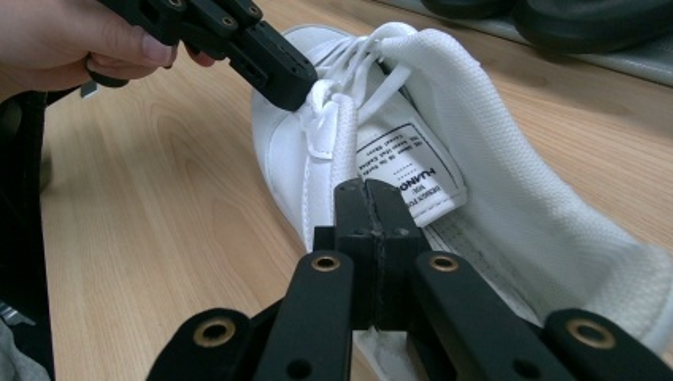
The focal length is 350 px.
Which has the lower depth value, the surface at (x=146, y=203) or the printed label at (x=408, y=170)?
The printed label at (x=408, y=170) is in front.

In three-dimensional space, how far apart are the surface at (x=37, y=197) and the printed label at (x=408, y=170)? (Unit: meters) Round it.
It's about 0.34 m.

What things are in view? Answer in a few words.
White shoe, black grippers, hand, wooden table

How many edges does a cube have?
Twelve edges

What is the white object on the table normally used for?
Wearing on a foot

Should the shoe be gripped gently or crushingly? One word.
Gently

